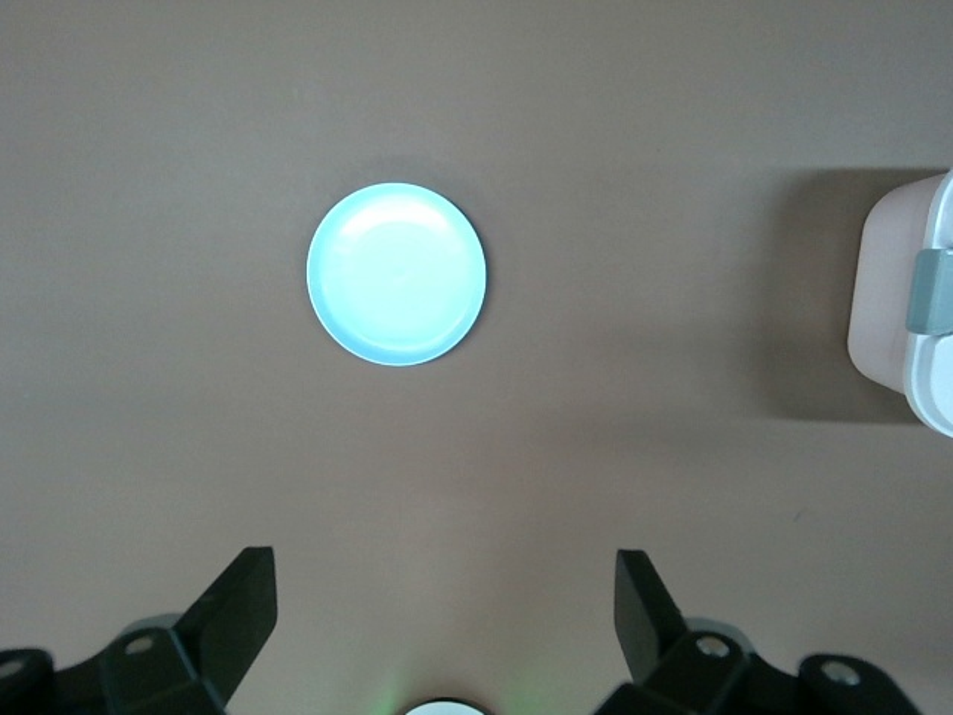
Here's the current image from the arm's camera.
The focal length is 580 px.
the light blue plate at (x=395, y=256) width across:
0.183 meters
